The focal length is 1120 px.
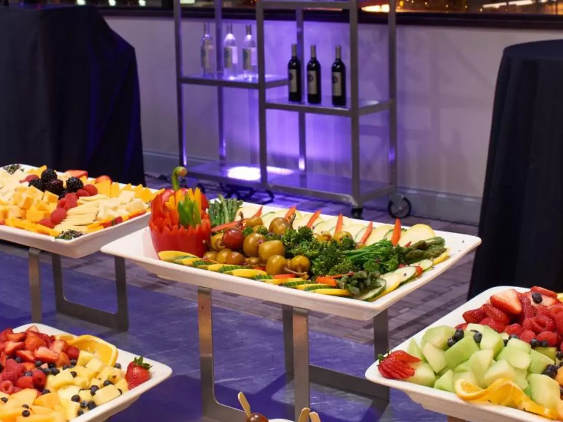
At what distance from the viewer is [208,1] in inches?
245

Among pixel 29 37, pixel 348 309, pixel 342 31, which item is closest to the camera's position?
pixel 348 309

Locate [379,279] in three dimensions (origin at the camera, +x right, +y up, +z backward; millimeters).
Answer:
(137, -97, -1589)

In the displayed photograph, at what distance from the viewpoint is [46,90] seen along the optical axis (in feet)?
14.8

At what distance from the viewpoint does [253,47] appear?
577cm

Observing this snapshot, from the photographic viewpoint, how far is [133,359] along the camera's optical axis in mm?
1728

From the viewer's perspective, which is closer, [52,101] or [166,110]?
[52,101]

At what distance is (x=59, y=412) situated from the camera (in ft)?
5.06

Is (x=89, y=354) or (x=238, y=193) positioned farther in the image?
(x=238, y=193)

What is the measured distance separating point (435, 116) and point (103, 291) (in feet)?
10.1

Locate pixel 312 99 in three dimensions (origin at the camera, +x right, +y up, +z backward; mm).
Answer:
(141, 520, -5257)

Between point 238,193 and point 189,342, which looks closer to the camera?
point 189,342

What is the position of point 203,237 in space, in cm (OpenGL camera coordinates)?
(-12, -4, -179)

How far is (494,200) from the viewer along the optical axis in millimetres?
3021

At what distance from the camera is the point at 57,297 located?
2254 mm

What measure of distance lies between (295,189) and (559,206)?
7.83ft

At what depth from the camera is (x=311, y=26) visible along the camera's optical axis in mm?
5568

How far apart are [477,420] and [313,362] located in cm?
63

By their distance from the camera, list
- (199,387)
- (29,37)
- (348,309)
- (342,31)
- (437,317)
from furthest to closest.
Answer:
1. (342,31)
2. (29,37)
3. (437,317)
4. (199,387)
5. (348,309)

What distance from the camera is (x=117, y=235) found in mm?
2024

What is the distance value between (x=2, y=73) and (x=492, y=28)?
210 centimetres

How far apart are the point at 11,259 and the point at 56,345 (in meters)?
0.97

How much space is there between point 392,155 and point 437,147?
0.68ft
